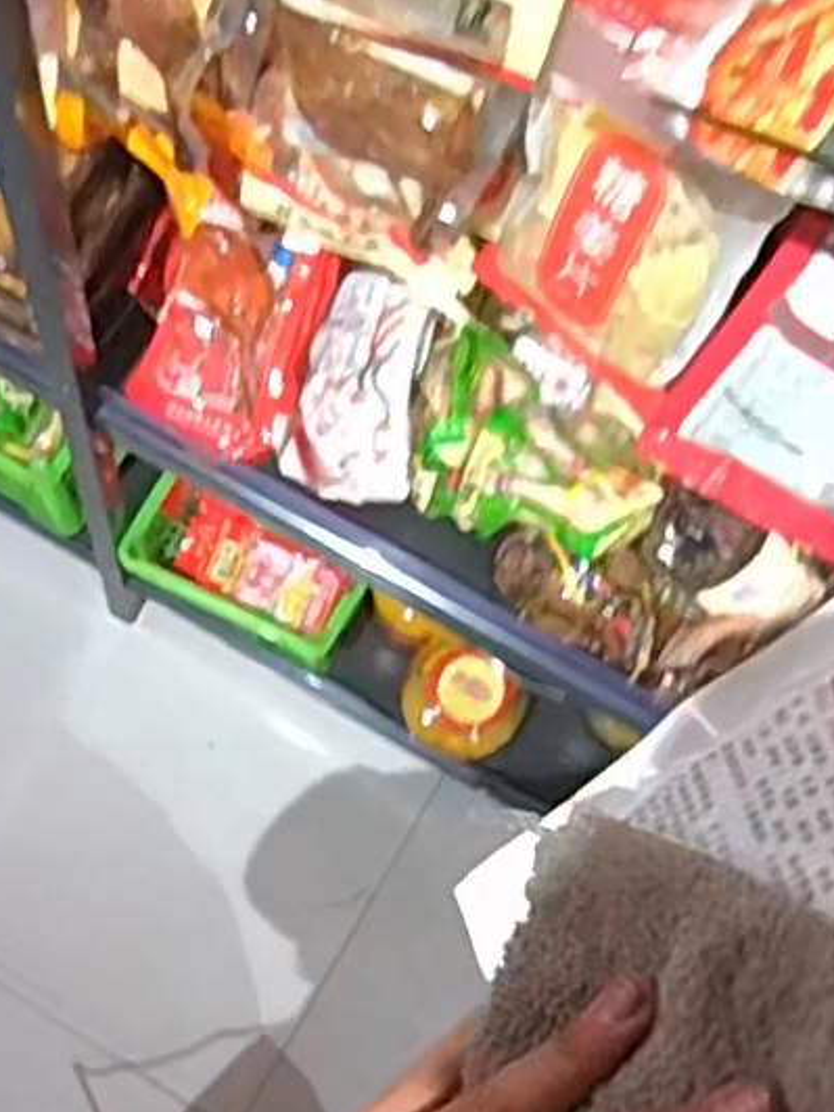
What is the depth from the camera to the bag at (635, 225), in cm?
68.8
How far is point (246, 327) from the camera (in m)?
1.000
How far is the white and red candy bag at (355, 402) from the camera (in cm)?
100.6
